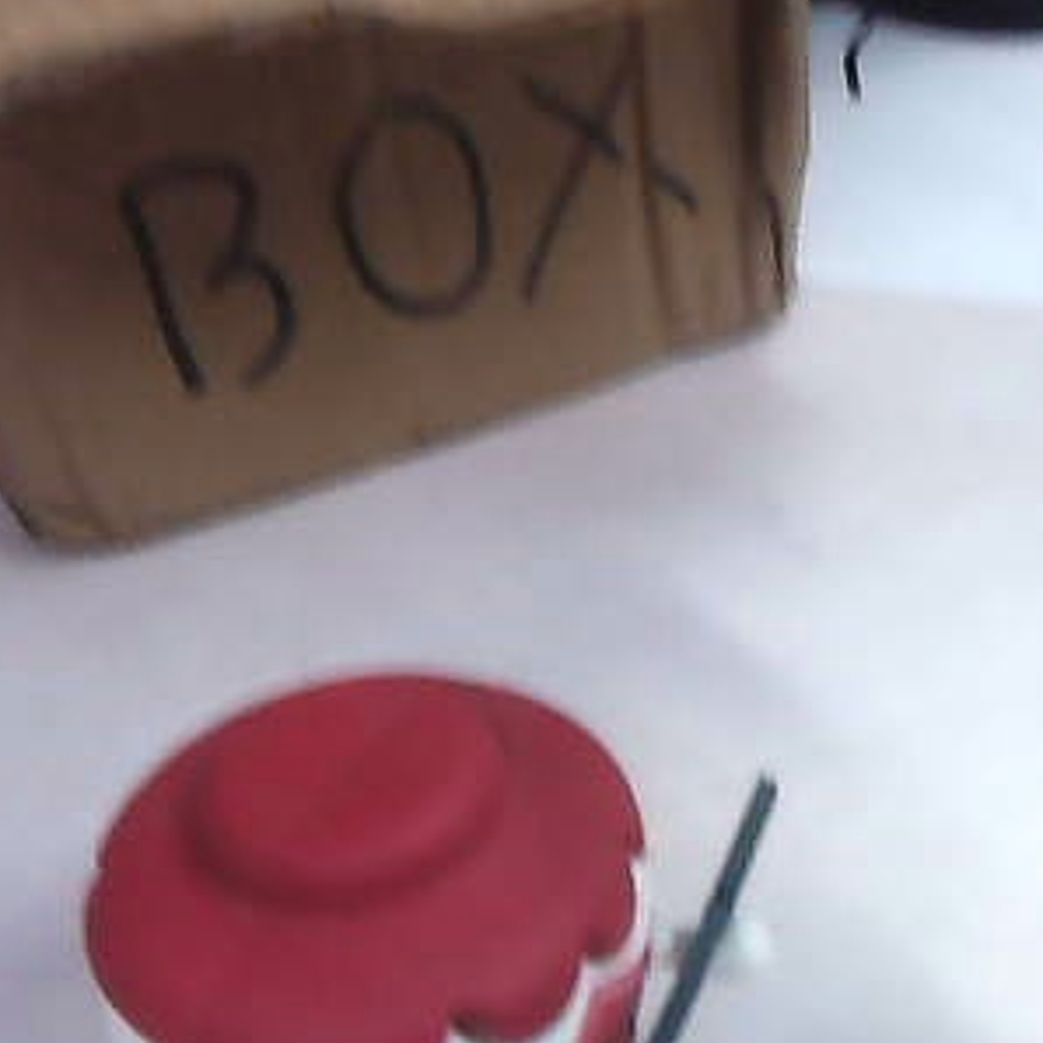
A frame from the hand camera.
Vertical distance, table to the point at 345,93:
8 centimeters
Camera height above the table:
21 centimeters
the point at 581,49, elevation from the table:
8 centimeters
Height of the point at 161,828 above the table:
7 centimeters
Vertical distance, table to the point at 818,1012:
0 centimeters
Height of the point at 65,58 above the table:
13 centimeters
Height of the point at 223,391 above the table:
3 centimeters
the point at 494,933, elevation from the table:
7 centimeters
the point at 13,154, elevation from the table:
9 centimeters
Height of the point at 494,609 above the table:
0 centimeters
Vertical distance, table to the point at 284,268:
5 centimeters
